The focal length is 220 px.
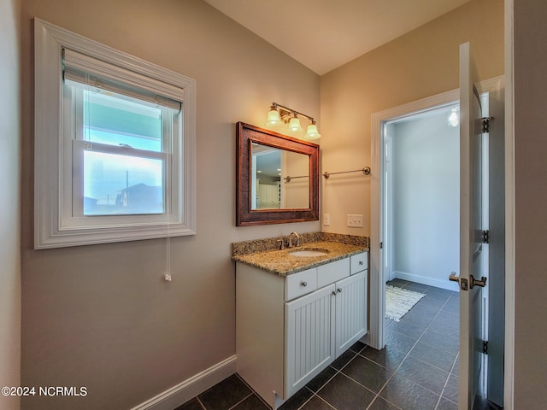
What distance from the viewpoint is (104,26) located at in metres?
1.16

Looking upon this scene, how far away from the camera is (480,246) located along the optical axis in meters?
1.36

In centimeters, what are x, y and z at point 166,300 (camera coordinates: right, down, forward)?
(-65, 58, 136)

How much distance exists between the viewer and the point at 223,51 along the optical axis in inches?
64.3

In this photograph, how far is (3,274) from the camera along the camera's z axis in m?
0.73

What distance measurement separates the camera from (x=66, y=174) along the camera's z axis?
1080mm

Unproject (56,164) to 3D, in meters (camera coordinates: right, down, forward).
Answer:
(-1.00, -0.19, 1.03)

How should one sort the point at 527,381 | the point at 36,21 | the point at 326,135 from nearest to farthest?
the point at 527,381, the point at 36,21, the point at 326,135

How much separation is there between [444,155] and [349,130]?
2018 millimetres

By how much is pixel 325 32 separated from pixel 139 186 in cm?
182

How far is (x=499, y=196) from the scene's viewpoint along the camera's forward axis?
4.40 feet

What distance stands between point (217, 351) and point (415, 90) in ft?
8.10

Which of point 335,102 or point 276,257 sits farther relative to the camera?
point 335,102

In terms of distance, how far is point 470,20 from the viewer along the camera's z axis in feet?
4.97

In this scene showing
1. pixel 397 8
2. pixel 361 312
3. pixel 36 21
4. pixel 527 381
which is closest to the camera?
pixel 527 381

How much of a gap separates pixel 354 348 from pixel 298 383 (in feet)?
2.59

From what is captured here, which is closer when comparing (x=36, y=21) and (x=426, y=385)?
(x=36, y=21)

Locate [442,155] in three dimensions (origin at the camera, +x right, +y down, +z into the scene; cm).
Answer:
(244, -72, 323)

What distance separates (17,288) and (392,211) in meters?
4.09

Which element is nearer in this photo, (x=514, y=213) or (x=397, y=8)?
(x=514, y=213)

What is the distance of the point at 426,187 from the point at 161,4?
12.3 ft

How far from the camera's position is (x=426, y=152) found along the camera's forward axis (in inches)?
132

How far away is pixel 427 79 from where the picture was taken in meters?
1.70
